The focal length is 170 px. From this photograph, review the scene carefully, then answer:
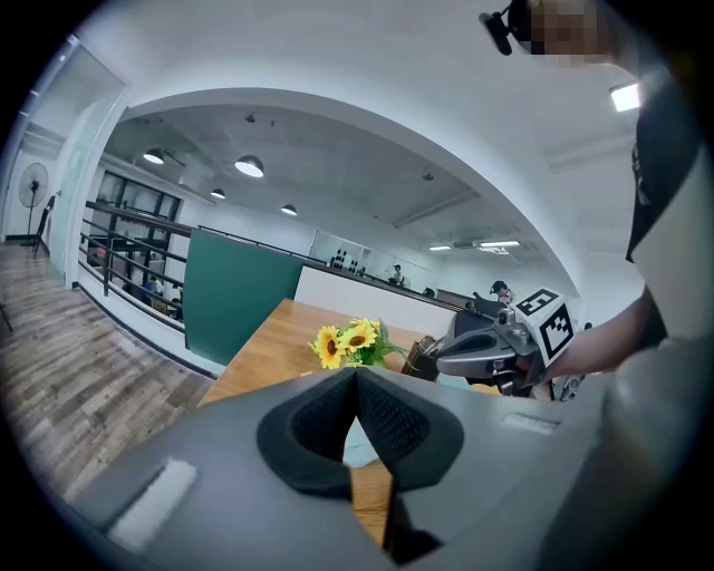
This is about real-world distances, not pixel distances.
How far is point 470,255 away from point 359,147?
16.423 ft

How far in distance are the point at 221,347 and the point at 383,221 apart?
222.17 inches

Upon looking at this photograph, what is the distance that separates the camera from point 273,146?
9.278 ft

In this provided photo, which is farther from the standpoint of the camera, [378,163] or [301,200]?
[301,200]

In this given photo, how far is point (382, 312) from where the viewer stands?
3.309 ft

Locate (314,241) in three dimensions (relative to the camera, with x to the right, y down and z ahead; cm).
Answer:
(-148.3, -148.0, 563.4)

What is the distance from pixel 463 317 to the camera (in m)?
1.11

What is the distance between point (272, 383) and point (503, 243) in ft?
17.97

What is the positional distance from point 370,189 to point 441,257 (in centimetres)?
365.6

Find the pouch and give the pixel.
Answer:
(355,441)

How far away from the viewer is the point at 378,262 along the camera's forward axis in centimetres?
576.0

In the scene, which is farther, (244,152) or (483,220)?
(483,220)

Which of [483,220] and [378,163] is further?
[483,220]

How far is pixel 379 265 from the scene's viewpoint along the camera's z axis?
5.78m

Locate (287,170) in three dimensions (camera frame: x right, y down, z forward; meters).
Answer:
(-1.876, -3.084, 3.842)

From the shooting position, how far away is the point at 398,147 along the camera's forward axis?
2418 mm

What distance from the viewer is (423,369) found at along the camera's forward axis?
1.376ft

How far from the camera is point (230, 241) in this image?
79.1 centimetres
